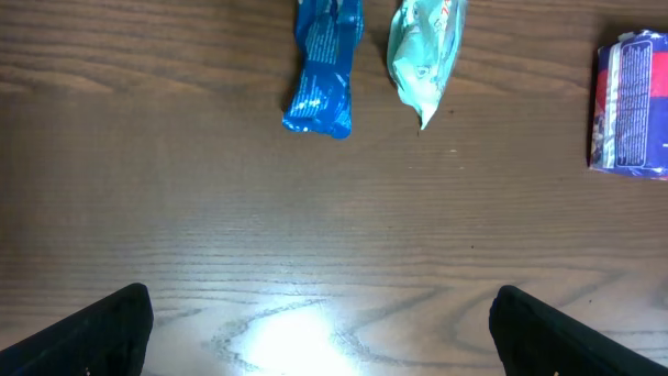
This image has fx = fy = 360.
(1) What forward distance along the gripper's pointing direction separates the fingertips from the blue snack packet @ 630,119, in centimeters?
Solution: The blue snack packet @ 630,119 is 23.2 cm ahead.
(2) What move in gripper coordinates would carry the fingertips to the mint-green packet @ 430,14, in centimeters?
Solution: It's 8.8 cm right, 6.5 cm up and 24.0 cm forward in the gripper's frame.
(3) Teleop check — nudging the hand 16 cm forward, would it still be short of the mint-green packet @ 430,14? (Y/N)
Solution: Y
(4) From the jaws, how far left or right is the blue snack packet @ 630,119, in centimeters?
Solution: Approximately 27.3 cm right.
